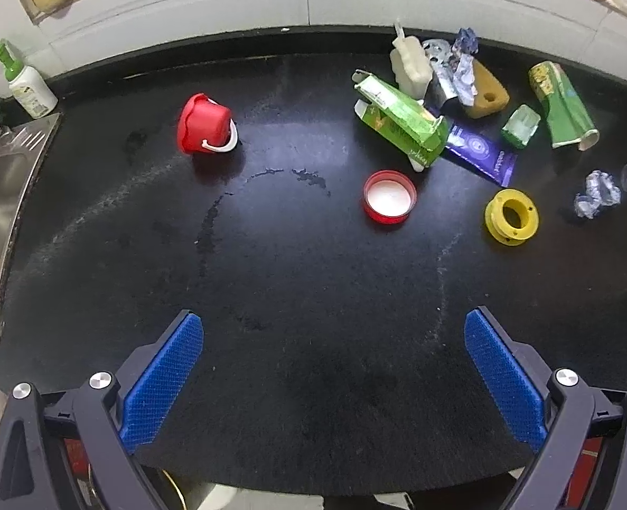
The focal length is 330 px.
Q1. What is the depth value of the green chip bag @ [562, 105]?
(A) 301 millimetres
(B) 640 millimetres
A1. A

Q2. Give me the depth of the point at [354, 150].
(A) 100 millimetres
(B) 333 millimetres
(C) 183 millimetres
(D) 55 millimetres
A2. B

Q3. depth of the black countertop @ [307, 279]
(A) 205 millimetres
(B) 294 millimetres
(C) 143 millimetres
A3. B

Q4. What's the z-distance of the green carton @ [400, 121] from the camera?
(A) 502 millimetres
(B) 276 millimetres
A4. B

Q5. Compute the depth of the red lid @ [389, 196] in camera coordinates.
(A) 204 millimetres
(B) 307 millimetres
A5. B

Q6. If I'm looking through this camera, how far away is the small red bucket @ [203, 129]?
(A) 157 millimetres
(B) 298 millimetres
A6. B

